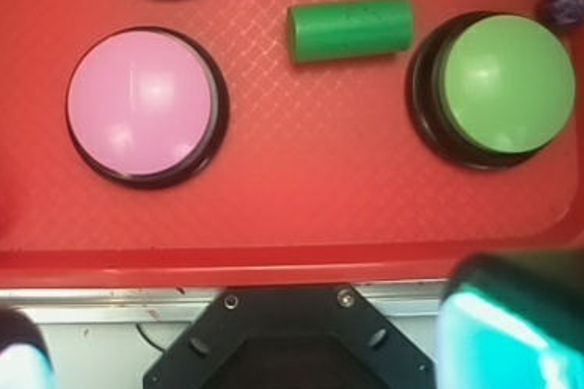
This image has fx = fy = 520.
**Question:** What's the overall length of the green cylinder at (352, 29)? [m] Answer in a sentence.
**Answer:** In real life, the green cylinder at (352, 29) is about 0.064 m long.

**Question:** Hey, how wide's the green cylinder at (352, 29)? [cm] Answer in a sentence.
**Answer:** The span of the green cylinder at (352, 29) from edge to edge is 2.9 cm.

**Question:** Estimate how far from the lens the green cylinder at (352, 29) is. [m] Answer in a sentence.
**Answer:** The estimated depth of the green cylinder at (352, 29) from the camera is 0.261 m.

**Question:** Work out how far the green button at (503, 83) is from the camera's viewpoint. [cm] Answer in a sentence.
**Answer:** The range from the camera to the green button at (503, 83) is 25.3 cm.

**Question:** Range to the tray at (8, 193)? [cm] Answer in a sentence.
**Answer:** The tray at (8, 193) appears at a camera distance of 28.1 cm.

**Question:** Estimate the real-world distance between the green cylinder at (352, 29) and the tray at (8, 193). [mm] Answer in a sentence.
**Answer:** The green cylinder at (352, 29) and the tray at (8, 193) are 204 mm apart.

